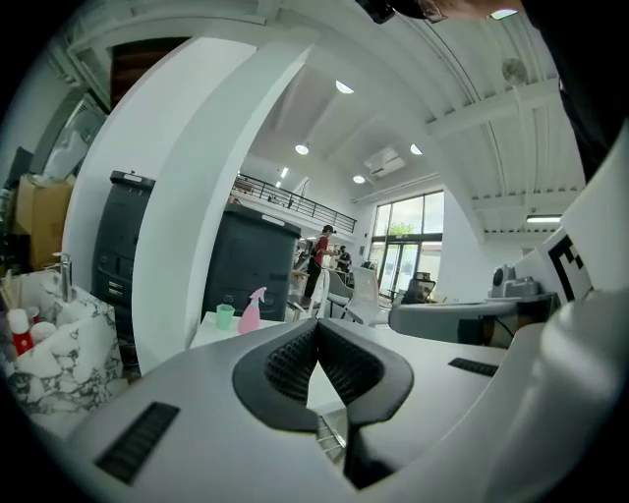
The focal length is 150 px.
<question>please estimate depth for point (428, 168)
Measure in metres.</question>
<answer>3.718 m</answer>
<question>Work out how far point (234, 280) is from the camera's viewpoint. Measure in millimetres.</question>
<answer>707 mm</answer>
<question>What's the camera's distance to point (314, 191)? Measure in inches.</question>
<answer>228.6 in</answer>
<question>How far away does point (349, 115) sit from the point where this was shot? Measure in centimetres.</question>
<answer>342.1 cm</answer>
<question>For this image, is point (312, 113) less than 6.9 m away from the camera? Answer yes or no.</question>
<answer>yes</answer>
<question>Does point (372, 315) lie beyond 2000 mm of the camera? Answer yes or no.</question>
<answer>no</answer>
